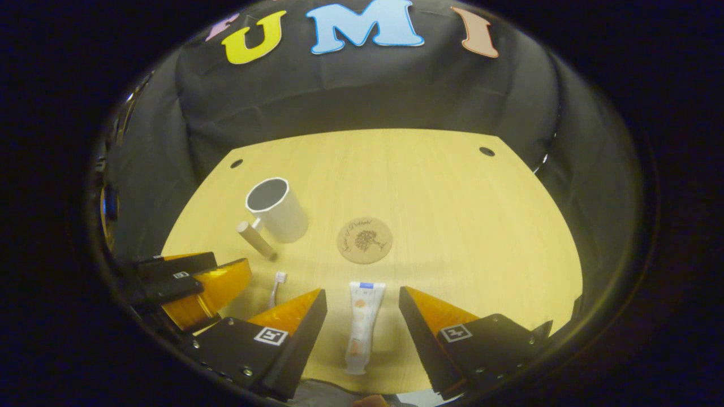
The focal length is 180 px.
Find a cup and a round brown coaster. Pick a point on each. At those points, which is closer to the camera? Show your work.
Cup: pixel (285, 218), depth ≈ 25.8 cm
Round brown coaster: pixel (365, 235), depth ≈ 30.6 cm
Comparison: 25.8 < 30.6
Answer: cup
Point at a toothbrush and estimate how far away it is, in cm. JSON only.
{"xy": [280, 277], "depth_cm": 24.5}
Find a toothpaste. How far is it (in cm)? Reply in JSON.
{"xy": [365, 291], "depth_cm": 20.5}
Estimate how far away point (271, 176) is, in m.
0.469
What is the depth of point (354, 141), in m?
0.564
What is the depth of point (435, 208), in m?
0.338
